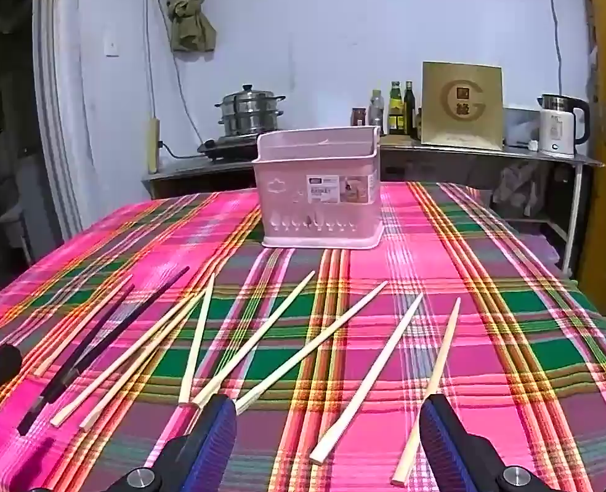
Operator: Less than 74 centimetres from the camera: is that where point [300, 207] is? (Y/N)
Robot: Y
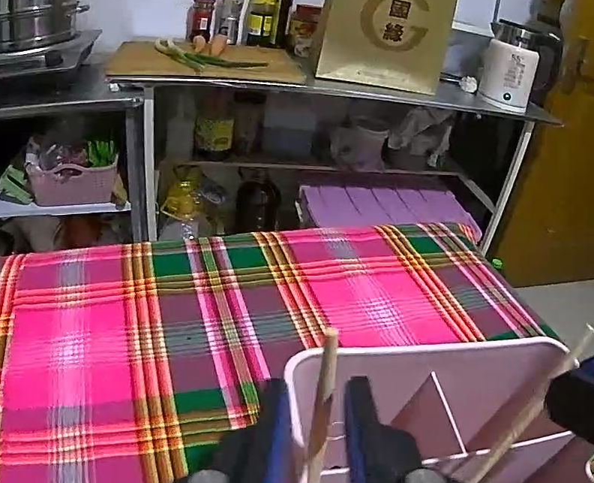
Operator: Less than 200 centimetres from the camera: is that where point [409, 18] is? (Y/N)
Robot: Y
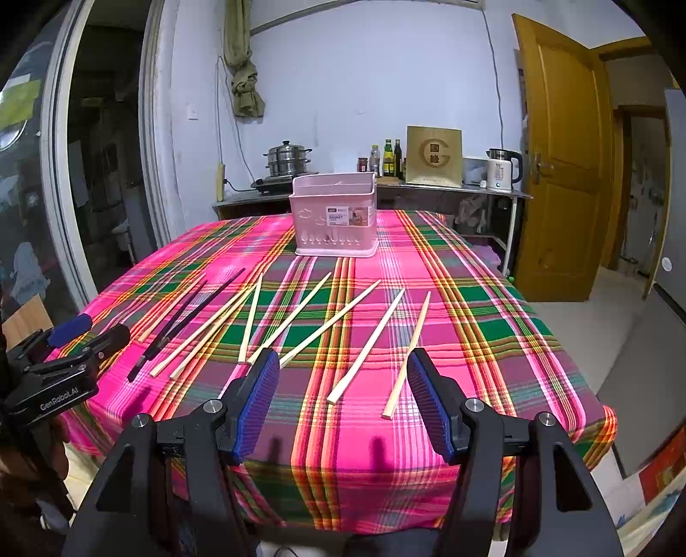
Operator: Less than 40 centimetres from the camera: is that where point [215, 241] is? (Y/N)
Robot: N
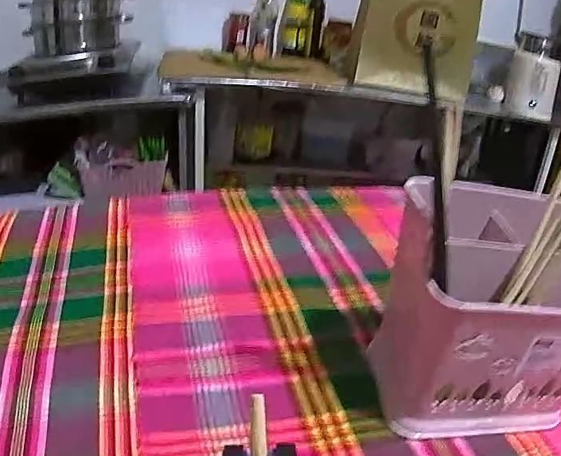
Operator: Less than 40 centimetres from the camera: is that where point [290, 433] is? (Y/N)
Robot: Y
